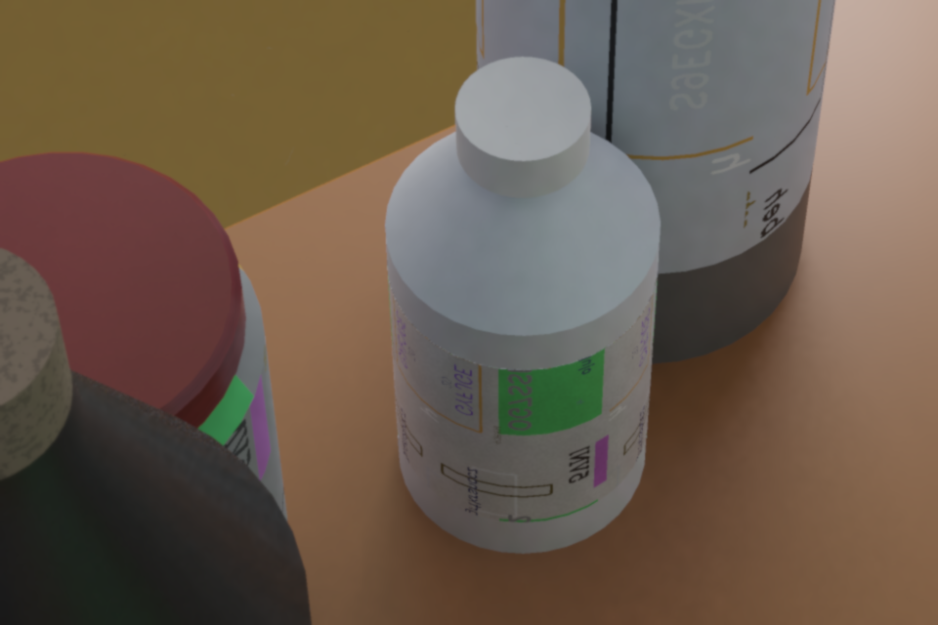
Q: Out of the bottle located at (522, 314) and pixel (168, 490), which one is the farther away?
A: the bottle located at (522, 314)
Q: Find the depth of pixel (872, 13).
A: 82 cm
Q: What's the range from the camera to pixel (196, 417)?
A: 58 cm
